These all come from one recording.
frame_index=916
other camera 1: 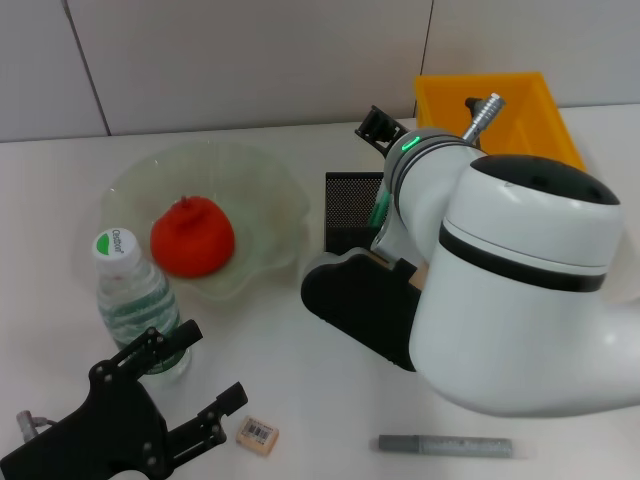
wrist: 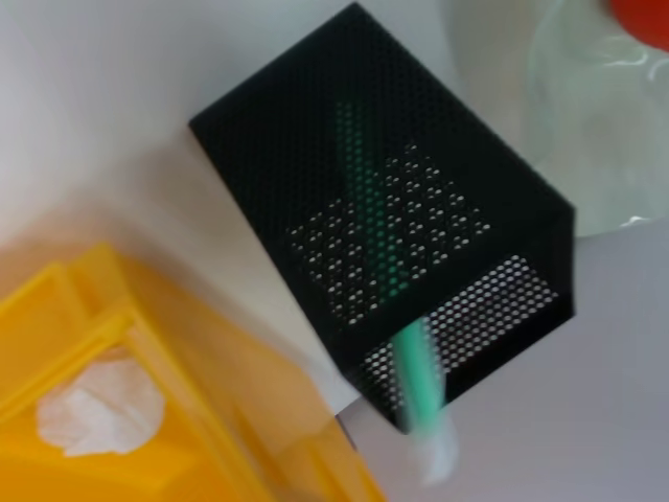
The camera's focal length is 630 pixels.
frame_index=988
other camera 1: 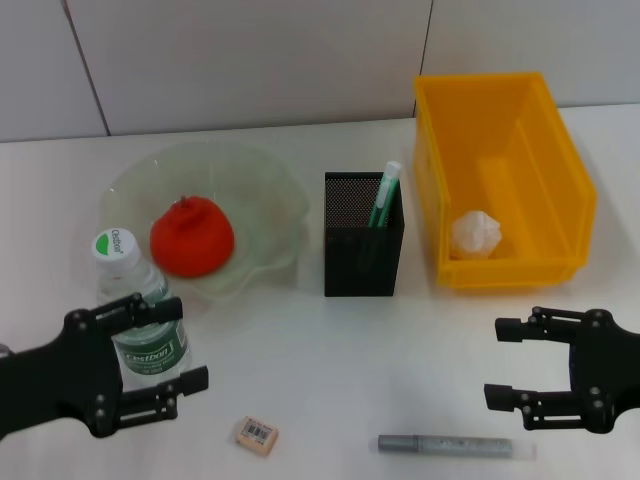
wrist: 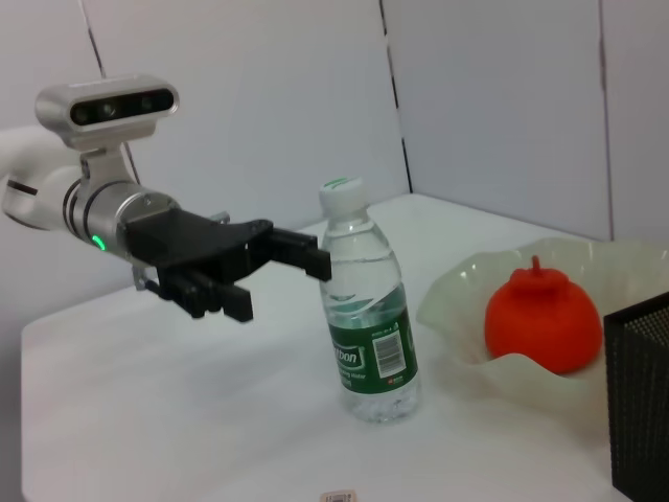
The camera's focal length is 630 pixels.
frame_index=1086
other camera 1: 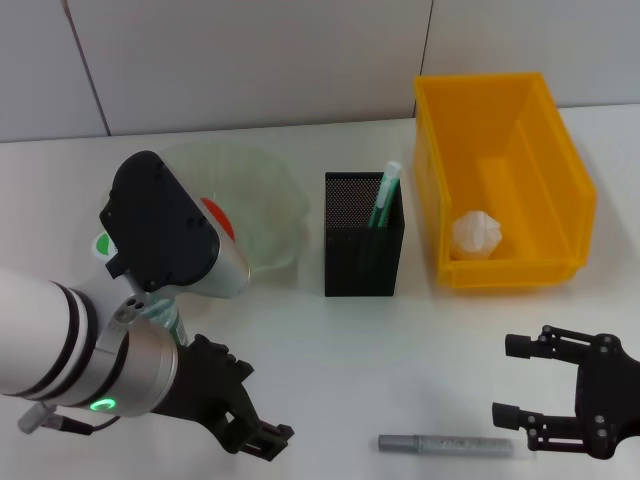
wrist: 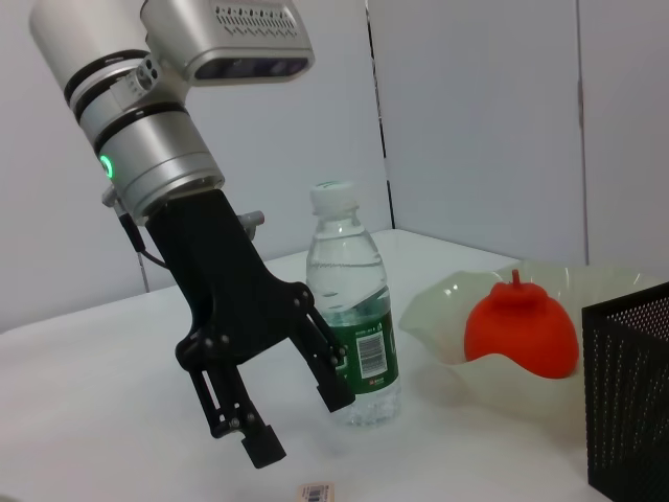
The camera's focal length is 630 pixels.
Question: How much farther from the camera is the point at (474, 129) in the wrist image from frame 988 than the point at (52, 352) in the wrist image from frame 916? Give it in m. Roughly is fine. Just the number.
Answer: 0.65

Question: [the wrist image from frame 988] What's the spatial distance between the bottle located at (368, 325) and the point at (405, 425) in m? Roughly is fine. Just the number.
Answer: 0.08

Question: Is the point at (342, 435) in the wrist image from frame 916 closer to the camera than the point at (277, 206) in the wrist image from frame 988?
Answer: Yes.

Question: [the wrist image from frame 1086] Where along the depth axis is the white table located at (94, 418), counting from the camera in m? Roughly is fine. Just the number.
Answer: 0.54

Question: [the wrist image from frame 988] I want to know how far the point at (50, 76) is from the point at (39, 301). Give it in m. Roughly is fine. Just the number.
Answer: 0.29

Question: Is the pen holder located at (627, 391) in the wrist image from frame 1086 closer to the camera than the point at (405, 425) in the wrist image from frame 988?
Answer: Yes.

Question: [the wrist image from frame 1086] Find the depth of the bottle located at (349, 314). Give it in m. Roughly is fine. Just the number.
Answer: 0.44

